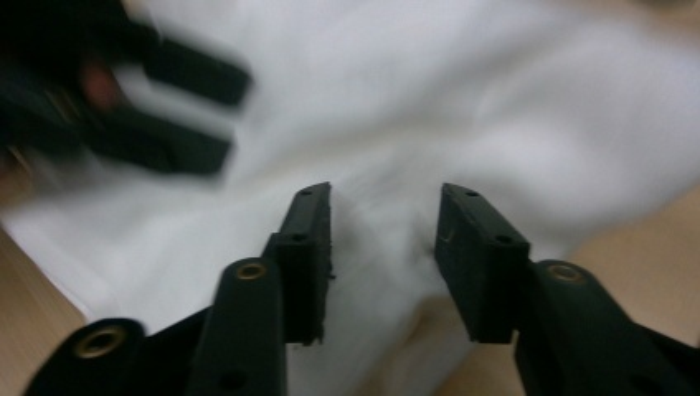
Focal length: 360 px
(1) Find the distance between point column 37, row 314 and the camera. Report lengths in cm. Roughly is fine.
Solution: Approximately 17 centimetres
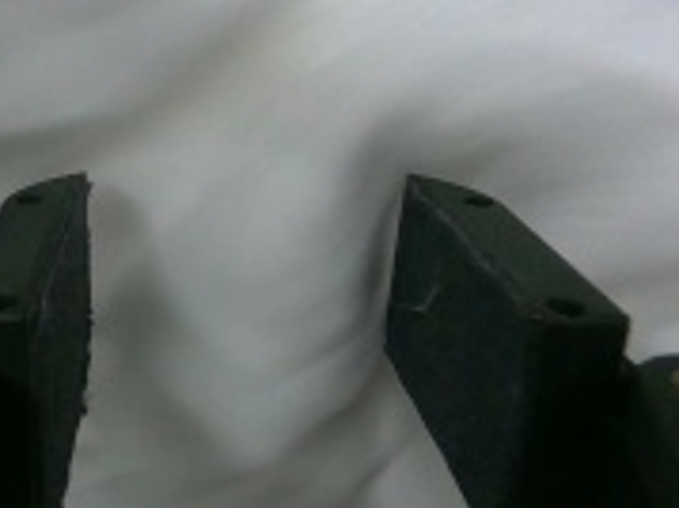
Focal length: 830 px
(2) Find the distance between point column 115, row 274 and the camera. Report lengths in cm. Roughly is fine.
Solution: Approximately 12 centimetres
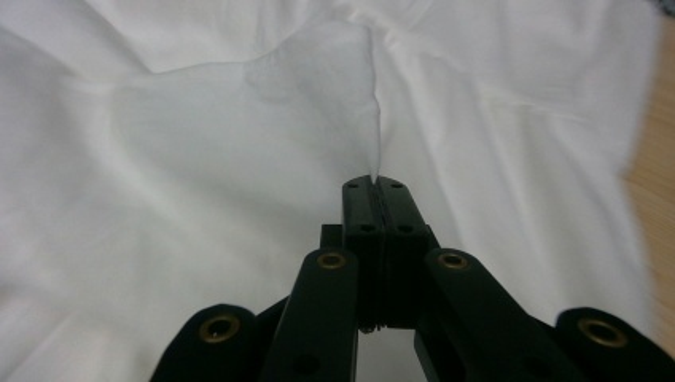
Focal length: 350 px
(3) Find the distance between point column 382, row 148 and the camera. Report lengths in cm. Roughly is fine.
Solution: Approximately 20 centimetres
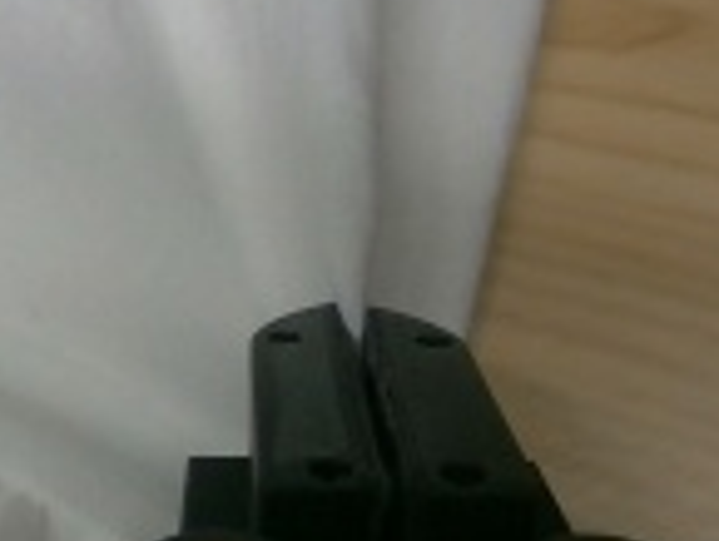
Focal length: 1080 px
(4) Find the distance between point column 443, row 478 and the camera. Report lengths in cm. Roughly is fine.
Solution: Approximately 8 centimetres
